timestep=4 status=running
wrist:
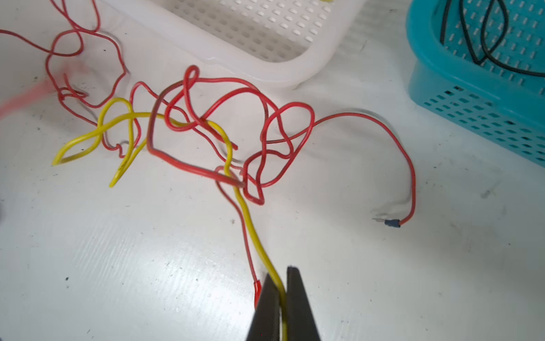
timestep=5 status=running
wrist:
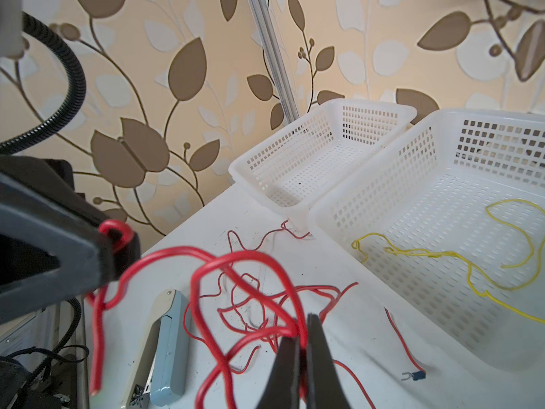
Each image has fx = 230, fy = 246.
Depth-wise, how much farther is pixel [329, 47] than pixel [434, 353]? 314 millimetres.
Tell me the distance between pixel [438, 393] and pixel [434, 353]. 35 millimetres.
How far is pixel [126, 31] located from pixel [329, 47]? 450 millimetres.
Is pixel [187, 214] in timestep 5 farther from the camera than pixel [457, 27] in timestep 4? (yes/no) Yes.
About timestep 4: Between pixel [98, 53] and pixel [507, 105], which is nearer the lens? Pixel [507, 105].
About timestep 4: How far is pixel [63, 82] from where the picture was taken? 282 millimetres.
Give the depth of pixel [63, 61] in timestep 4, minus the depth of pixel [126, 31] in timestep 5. -235 millimetres.
